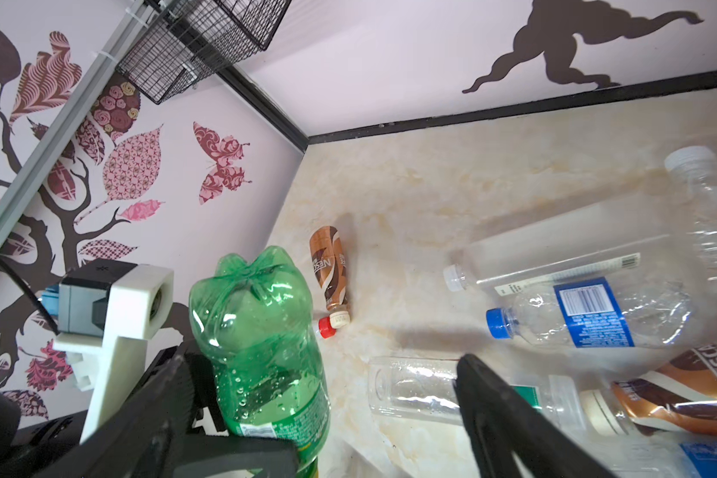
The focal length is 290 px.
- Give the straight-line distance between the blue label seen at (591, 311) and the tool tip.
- From the fingertips, the distance to the blue label seen at (591, 311) comes to 301 millimeters.
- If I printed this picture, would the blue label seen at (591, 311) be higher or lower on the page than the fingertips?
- In the picture, the blue label seen at (591, 311) appears higher than the fingertips.
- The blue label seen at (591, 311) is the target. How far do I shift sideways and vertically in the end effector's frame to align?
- In the tool frame, pointing the fingers straight at the blue label seen at (591, 311) calls for a shift of 248 millimeters right and 111 millimeters down.
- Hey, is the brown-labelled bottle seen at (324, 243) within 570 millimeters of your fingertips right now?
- yes
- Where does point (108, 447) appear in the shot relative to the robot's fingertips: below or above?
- Point (108, 447) appears below the robot's fingertips in the shot.
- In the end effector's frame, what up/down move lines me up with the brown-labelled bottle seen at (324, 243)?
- The up/down offset of the brown-labelled bottle seen at (324, 243) from the tool axis, in the gripper's frame, is 198 millimeters down.
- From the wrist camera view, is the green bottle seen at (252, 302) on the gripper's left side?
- yes
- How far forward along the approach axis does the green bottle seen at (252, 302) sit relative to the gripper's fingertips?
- Along the tool axis, the green bottle seen at (252, 302) sits beyond the tool tip by 44 millimeters.
